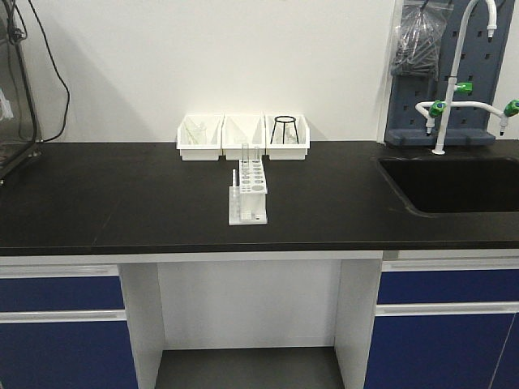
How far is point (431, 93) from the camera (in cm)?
154.2
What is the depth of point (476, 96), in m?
1.553
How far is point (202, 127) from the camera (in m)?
1.566
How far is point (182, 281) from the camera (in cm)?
145.2
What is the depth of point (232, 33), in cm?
146.3
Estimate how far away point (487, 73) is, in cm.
147.7
